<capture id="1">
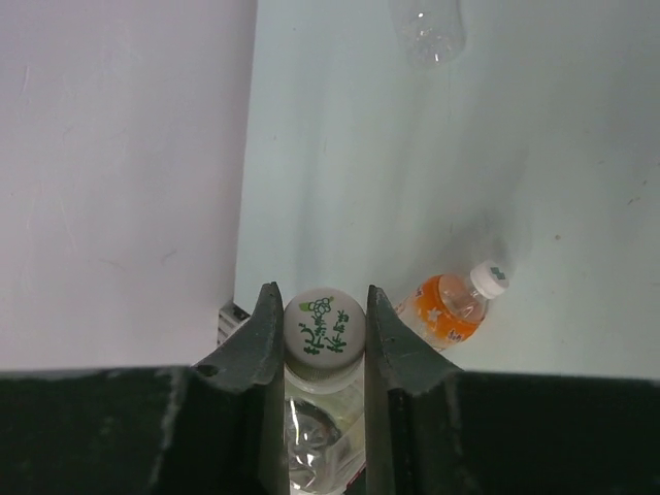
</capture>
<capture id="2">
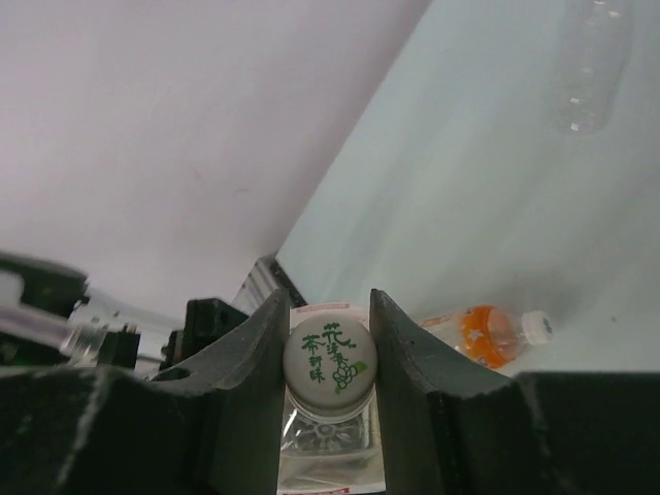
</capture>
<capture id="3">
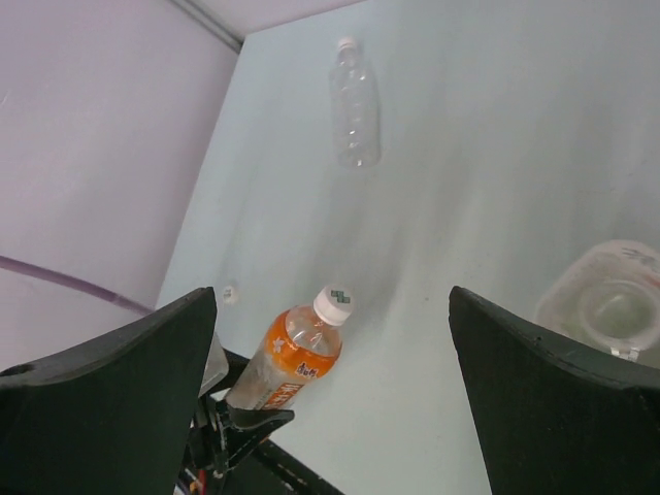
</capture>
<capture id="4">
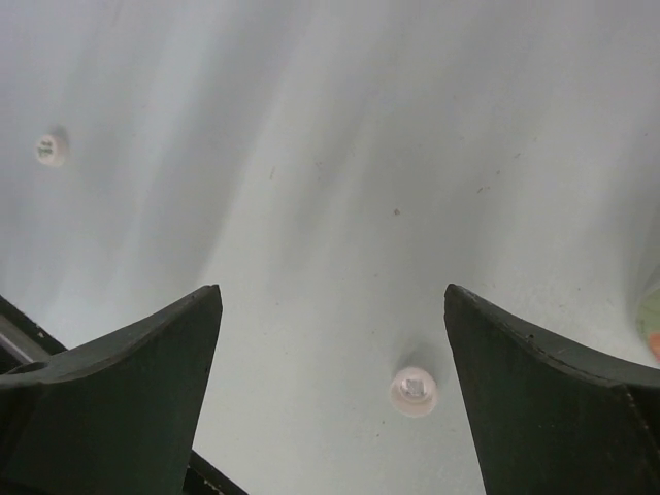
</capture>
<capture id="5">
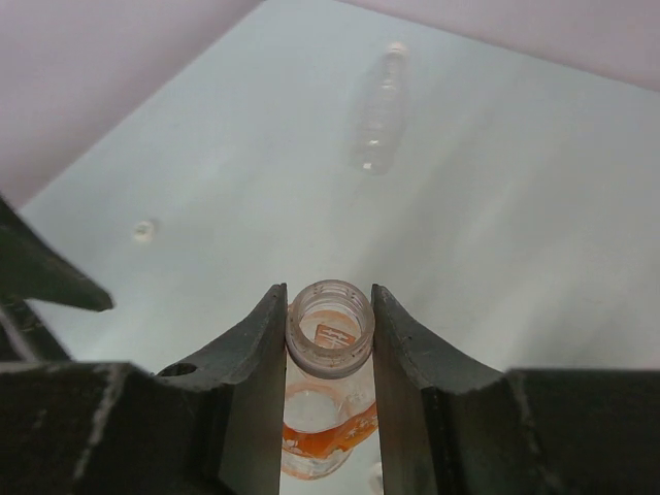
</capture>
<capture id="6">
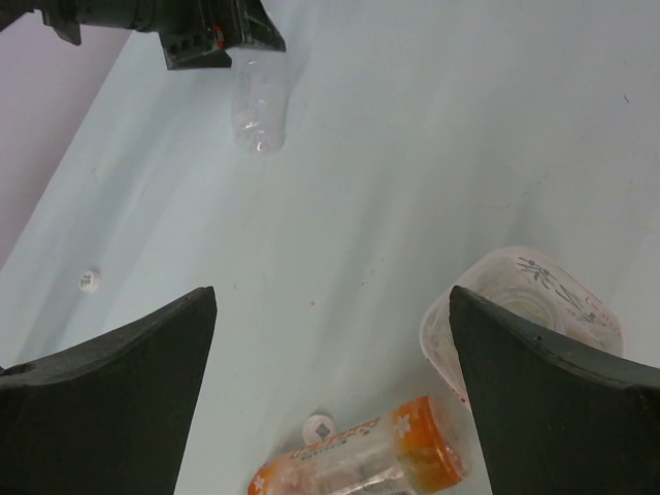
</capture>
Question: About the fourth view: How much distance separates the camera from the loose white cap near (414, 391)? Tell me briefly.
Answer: I'd estimate 276 mm.

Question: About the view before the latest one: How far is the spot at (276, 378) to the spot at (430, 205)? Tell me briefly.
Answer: Around 409 mm.

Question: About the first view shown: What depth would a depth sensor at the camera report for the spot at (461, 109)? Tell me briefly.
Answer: Looks like 402 mm.

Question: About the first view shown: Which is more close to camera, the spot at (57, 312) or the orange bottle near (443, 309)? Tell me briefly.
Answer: The closer one is the orange bottle near (443, 309).

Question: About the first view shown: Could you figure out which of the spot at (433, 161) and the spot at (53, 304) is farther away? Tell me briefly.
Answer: The spot at (53, 304).

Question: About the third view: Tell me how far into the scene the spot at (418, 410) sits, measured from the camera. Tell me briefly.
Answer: That's 445 mm.

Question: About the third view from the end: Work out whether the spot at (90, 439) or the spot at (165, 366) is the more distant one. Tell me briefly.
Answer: The spot at (165, 366), I'd say.

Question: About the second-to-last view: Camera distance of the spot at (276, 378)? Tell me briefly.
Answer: Looks like 111 mm.

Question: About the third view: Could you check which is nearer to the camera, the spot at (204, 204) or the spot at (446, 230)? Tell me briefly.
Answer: Closer: the spot at (446, 230)

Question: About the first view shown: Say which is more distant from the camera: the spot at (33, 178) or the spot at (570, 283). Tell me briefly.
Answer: Probably the spot at (33, 178).

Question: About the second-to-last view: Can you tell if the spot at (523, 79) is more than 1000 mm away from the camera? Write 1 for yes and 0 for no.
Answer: 0

